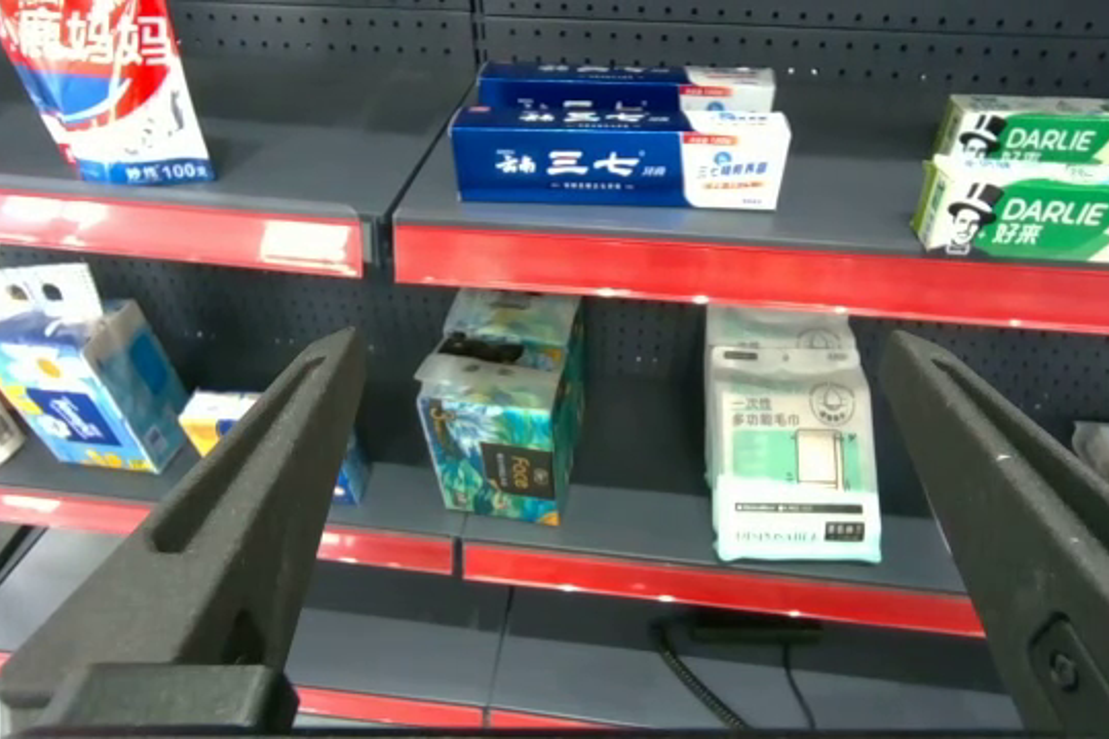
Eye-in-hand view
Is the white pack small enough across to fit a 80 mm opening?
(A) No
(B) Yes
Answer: (A)
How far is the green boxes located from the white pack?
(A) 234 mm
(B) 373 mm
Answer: (B)
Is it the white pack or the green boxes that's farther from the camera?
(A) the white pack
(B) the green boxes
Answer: (A)
